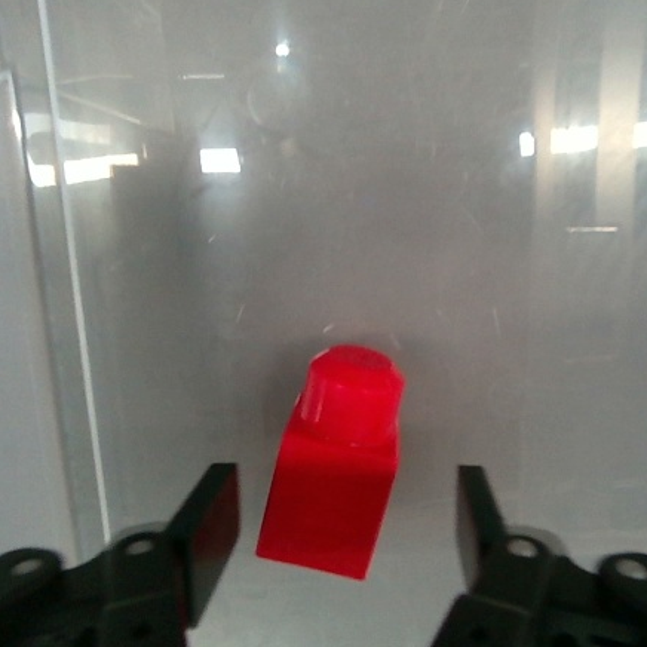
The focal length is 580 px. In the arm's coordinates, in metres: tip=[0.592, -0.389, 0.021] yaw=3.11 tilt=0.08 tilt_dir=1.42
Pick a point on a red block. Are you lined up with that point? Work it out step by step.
Red block: pixel (339, 454)
Spot straight below the gripper: (345, 514)
Offset right in the image ≈ 0.000 m
Offset up in the image ≈ 0.025 m
Image right, in the arm's axes = (cos(yaw), sin(yaw)) = (cos(3.11), sin(3.11)) = (-1.000, 0.032)
Image up, in the arm's axes = (-sin(yaw), cos(yaw)) = (-0.032, -1.000)
Move = offset right × image right + offset up × image up = 0.000 × (-1.000, 0.032) + 0.025 × (-0.032, -1.000) = (-0.001, -0.025) m
Goal = tip + move = (0.592, -0.389) + (-0.001, -0.025) = (0.591, -0.414) m
Distance to move = √((-0.001)² + (-0.025)²) = 0.025 m
Lined up (within 0.02 m)? 0.025 ≥ 0.02, so no
